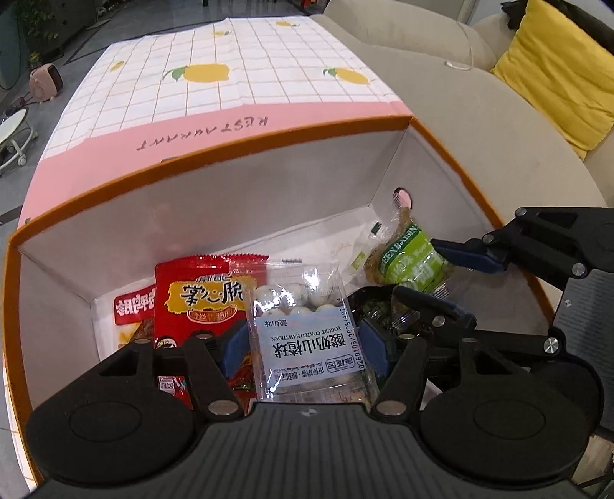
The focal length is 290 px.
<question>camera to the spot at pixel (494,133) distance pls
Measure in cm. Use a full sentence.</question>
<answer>The spot at pixel (494,133) is at a depth of 42.7 cm.</answer>
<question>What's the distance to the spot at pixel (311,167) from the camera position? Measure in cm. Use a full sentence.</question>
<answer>The estimated depth of the spot at pixel (311,167) from the camera is 19.5 cm.</answer>
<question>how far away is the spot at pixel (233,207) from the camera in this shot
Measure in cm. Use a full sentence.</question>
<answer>Measured from the camera, the spot at pixel (233,207) is 19.5 cm away.</answer>
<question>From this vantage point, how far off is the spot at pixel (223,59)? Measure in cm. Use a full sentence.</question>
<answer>Relative to the camera, the spot at pixel (223,59) sits at a depth of 41.4 cm.</answer>
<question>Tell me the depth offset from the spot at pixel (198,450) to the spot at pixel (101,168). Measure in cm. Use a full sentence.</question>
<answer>The depth of the spot at pixel (101,168) exceeds that of the spot at pixel (198,450) by 22.4 cm.</answer>
